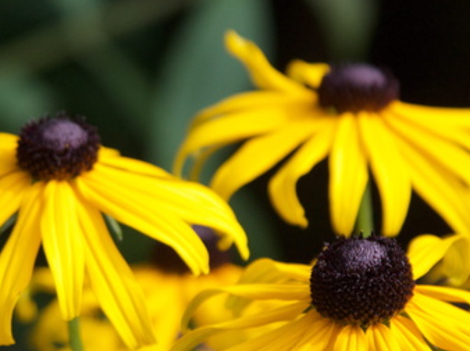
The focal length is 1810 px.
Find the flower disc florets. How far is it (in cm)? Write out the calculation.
Position in the image: (360, 280)
Edge pixels: (310, 292), (410, 269)
Span in the image = sqrt((410 - 310)^2 + (292 - 269)^2) = 103 px
Actual span ≈ 1.7 cm
Depth = focal length * actual span / span in the image = 1810 * 1.7 / 103 = 29.9 cm
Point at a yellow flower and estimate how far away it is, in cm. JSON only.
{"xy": [339, 344], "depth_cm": 29.7}
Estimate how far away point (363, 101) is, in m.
0.369
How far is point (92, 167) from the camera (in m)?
0.342
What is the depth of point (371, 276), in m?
0.296
